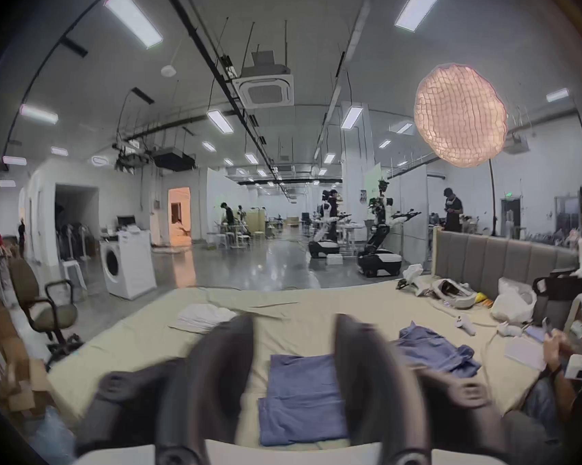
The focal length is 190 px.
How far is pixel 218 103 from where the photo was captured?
5.454 meters

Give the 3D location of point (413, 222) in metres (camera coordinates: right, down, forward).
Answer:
(2.236, -0.190, 3.072)

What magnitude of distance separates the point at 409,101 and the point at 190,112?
8.031 m

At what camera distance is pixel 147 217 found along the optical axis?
6.430m

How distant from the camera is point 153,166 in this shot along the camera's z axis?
639.8 centimetres

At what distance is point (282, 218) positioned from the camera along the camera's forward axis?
8.116m

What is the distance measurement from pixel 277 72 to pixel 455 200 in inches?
176.05

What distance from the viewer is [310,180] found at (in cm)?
828.0

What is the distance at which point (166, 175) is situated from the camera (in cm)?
689.7

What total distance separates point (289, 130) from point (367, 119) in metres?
3.559

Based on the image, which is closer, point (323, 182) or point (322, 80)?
point (322, 80)

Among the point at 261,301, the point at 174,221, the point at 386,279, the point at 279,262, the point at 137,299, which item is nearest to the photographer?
the point at 261,301

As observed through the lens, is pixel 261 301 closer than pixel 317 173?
Yes

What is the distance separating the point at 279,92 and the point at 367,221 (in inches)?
124.65

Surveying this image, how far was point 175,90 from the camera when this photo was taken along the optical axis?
4.413 m

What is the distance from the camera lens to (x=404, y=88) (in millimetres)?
4402

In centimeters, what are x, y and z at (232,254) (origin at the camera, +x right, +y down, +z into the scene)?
(-164.4, 61.8, 525.5)

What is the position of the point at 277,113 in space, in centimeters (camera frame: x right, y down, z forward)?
(-57.8, -476.1, 677.3)

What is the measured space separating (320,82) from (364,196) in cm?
405.8

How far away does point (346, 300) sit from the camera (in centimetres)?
102.2

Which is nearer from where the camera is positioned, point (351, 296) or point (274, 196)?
point (351, 296)

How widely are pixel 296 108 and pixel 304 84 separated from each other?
1.463 m

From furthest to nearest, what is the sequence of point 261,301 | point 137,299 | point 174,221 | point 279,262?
point 174,221
point 279,262
point 137,299
point 261,301
